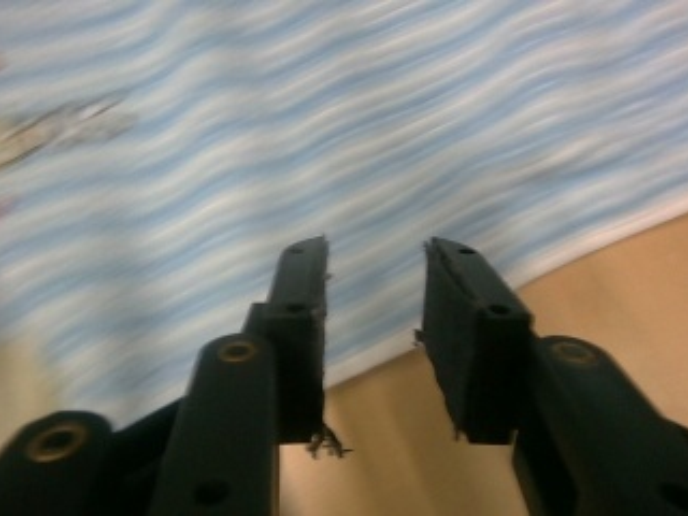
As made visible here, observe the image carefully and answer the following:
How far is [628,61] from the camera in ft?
0.639

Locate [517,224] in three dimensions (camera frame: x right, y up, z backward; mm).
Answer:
(65, 13, -178)

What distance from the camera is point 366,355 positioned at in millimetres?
166

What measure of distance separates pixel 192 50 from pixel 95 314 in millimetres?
115

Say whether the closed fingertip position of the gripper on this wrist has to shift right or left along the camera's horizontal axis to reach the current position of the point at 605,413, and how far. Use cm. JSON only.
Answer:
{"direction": "right", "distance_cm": 2.7}

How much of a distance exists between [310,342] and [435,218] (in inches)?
4.44

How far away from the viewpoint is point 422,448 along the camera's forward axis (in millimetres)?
160

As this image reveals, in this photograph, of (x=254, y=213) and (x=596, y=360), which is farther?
(x=254, y=213)

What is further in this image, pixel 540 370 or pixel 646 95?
pixel 646 95

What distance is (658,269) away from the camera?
6.90 inches

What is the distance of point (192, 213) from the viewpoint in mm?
177

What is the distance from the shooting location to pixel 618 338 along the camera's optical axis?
6.66 inches

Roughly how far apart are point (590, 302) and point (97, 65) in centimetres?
21.6

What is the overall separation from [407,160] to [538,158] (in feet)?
0.168

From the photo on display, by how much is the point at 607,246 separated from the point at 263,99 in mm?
145

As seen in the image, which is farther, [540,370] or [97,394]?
[97,394]

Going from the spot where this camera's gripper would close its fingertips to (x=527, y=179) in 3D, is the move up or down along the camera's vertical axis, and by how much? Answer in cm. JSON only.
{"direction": "up", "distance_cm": 3.7}

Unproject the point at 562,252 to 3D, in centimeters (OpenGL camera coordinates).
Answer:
(8.1, 0.2, -17.6)

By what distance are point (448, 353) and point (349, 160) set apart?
11.2 cm

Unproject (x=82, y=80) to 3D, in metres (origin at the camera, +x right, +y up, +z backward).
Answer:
(-0.108, 0.074, -0.189)

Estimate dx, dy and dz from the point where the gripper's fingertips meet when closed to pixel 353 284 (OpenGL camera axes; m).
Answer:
(-0.002, -0.003, -0.059)

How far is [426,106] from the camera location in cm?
18.9

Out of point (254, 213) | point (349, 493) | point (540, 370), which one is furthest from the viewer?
point (254, 213)

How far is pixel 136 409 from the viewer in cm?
16.0

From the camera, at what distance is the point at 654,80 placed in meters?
0.193

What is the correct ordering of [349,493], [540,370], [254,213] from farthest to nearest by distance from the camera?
[254,213] > [349,493] > [540,370]

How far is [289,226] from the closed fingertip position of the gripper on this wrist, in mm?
71
